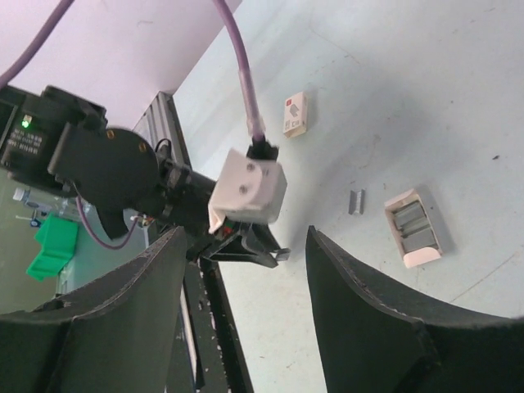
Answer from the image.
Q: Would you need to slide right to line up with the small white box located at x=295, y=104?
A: yes
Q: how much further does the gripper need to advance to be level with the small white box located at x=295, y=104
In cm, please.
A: 30.4
